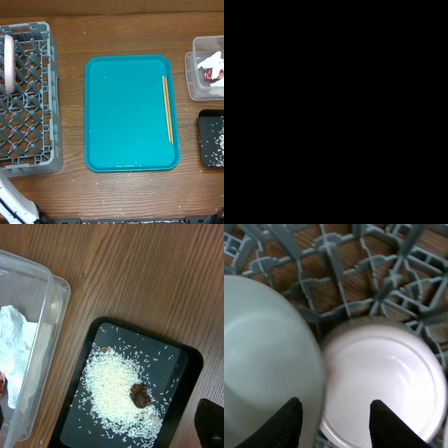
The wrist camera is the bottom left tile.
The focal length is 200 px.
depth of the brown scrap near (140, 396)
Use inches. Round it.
14 in
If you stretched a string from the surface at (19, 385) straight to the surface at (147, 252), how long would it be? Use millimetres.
332 mm
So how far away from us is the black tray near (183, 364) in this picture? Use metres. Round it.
0.36 m
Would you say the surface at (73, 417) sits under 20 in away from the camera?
yes
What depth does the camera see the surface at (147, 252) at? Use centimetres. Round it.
35 cm
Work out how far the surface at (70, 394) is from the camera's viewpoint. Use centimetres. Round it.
38 cm
